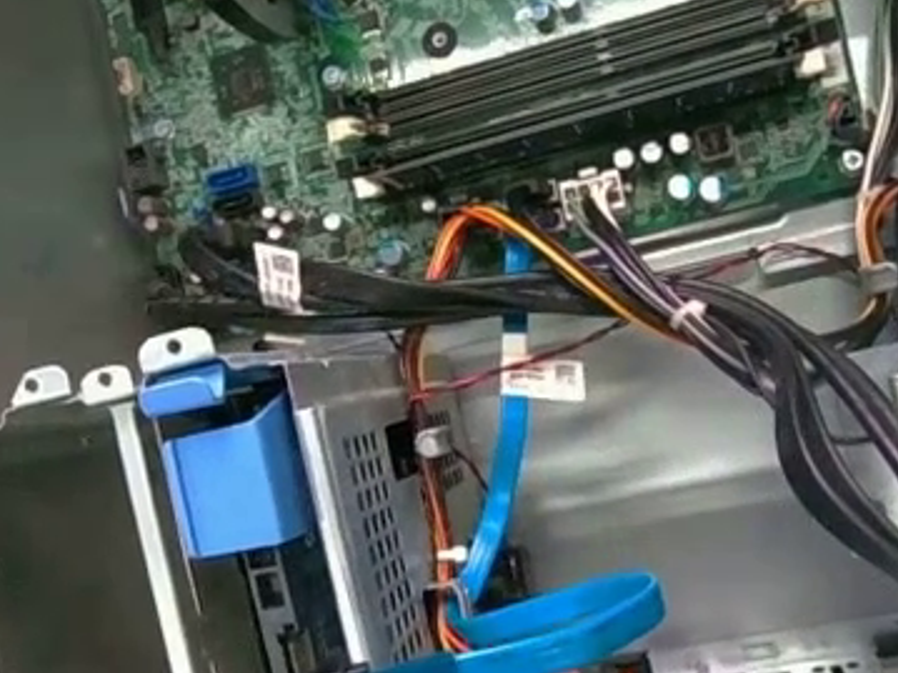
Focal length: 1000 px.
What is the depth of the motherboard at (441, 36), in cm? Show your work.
True span ≈ 25.0 cm
Endpoints: (111, 36), (836, 36)
Apparent span = 836 − 111 = 725 px
Distance from the camera = focal length × true span / apparent span = 1000 × 25.0 / 725 = 34.5 cm
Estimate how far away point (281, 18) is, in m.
0.314
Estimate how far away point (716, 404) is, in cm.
34.0
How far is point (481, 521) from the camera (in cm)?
28.9
